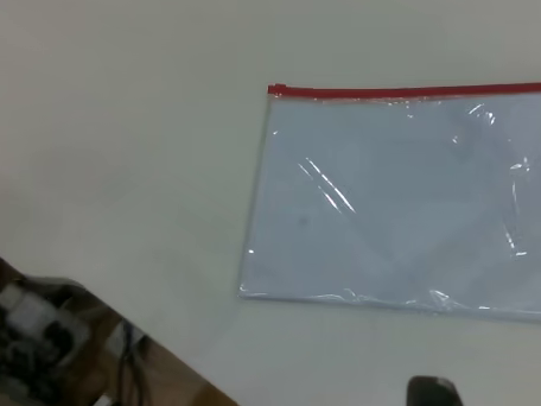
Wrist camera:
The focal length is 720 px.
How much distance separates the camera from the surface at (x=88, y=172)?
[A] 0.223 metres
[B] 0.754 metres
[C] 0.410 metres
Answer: [B]
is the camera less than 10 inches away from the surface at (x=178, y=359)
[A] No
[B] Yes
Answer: [A]
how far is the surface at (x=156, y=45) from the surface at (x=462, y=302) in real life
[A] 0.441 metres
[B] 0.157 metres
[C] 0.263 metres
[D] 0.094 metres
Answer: [A]
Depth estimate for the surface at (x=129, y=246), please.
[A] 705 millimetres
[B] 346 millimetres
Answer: [A]
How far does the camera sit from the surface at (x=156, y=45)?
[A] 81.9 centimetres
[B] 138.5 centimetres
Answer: [A]
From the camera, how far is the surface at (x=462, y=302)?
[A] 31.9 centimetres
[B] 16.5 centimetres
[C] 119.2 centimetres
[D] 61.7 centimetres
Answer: [D]
